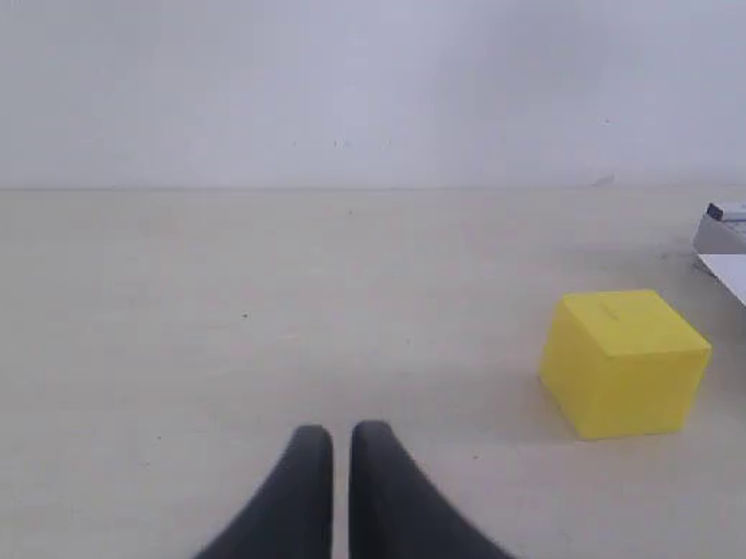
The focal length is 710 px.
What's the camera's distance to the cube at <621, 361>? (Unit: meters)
Looking through the camera, the cube at <621, 361> is about 0.364 m away.
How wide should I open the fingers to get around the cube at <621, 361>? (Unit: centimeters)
The real width of the cube at <621, 361> is roughly 8.9 cm.
